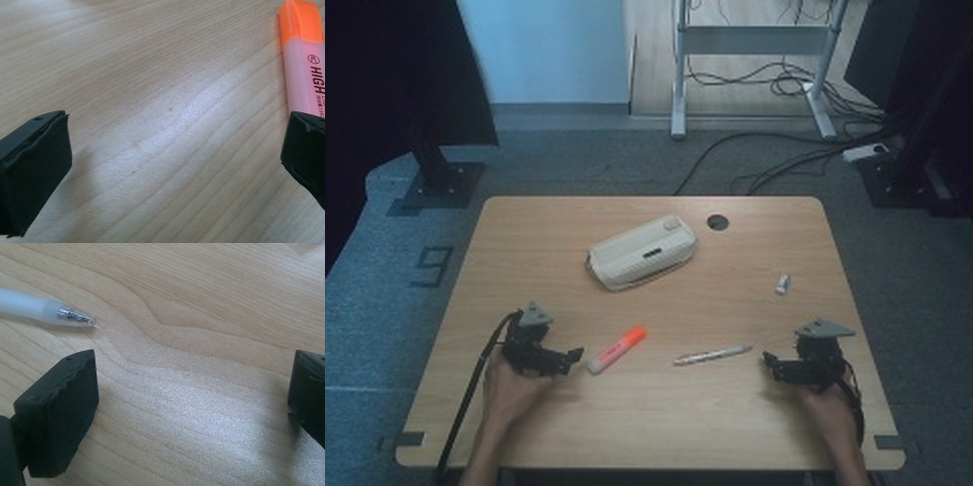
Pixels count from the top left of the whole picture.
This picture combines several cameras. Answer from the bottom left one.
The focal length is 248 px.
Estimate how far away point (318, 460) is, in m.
0.092
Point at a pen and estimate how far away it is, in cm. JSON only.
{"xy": [5, 301], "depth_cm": 11.6}
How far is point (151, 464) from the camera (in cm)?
9.1
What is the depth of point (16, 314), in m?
0.123
